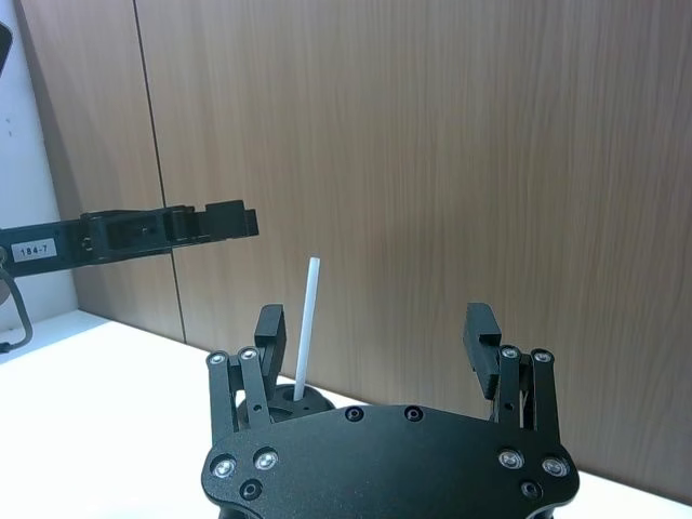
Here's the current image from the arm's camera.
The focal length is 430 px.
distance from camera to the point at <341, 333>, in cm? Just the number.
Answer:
51.2
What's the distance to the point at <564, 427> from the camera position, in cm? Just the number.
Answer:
39.0
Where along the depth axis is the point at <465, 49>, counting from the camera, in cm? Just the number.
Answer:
36.5
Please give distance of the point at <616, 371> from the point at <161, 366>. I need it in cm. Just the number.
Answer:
59.9
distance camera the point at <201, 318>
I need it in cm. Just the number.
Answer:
66.5
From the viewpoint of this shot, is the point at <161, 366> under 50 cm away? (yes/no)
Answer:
no
